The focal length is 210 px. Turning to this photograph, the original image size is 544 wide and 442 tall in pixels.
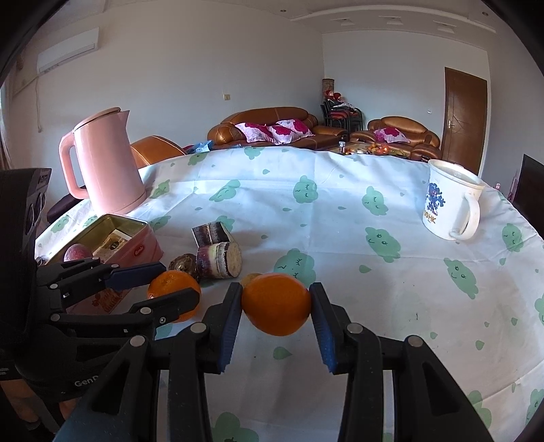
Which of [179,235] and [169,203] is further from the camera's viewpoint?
[169,203]

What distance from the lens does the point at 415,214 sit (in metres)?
0.291

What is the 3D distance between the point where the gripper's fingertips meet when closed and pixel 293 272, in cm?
8.2

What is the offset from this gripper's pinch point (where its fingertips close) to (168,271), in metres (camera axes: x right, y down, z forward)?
(-0.090, -0.005, 0.027)

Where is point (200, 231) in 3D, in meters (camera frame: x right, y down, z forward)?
(-0.082, -0.003, 0.221)

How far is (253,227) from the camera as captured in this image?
0.281 m

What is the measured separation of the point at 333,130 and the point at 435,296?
3513mm

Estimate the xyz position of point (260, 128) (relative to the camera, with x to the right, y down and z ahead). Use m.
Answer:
(-0.171, -1.292, 2.325)

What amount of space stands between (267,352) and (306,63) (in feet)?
14.936

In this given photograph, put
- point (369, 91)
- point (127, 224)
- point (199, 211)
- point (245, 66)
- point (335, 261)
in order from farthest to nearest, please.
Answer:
point (369, 91) → point (245, 66) → point (199, 211) → point (127, 224) → point (335, 261)

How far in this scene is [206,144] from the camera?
1.349 meters

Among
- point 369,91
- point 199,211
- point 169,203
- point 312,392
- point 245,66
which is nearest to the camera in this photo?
point 312,392

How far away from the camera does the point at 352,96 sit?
337.3 centimetres

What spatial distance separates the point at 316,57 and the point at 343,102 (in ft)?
4.062

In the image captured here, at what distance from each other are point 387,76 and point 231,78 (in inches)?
112.54

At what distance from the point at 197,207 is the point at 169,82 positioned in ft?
8.392

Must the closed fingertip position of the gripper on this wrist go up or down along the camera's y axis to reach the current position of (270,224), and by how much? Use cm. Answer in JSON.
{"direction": "up", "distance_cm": 5.0}

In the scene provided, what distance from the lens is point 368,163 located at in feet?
1.130

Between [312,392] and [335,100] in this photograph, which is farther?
[335,100]

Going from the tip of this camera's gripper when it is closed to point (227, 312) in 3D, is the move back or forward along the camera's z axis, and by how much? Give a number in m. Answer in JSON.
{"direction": "back", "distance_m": 0.041}

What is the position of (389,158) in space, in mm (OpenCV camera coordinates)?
(223, -148, 344)

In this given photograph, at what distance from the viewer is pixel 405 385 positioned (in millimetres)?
47

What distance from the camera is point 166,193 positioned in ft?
1.331

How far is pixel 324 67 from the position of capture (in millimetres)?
3393

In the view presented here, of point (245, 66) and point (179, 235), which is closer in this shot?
point (179, 235)

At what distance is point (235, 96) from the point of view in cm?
249.5

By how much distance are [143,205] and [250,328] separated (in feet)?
1.191
